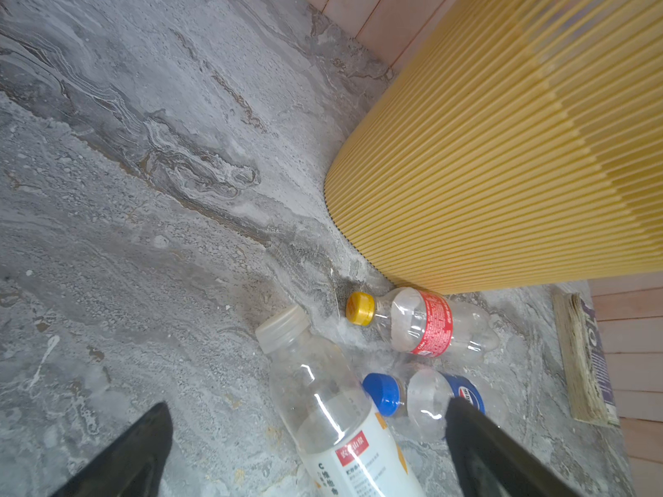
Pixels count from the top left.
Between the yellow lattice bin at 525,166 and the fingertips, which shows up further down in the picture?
the fingertips
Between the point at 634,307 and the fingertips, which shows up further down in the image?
the fingertips
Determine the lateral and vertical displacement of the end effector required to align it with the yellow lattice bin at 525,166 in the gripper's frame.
right 12.8 centimetres; up 5.9 centimetres
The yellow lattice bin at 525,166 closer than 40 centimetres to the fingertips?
yes
